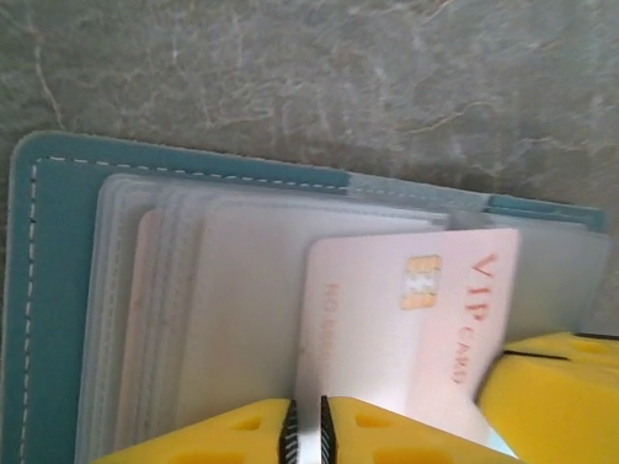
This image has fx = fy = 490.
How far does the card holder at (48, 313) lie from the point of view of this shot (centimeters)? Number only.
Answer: 7.1
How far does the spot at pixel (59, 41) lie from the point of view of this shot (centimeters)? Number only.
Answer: 6.8
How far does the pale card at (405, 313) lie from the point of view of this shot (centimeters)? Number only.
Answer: 9.9
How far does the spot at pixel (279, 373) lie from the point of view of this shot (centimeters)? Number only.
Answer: 8.9
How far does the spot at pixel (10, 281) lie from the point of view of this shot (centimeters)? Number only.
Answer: 7.0
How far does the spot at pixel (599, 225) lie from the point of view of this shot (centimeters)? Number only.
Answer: 16.1
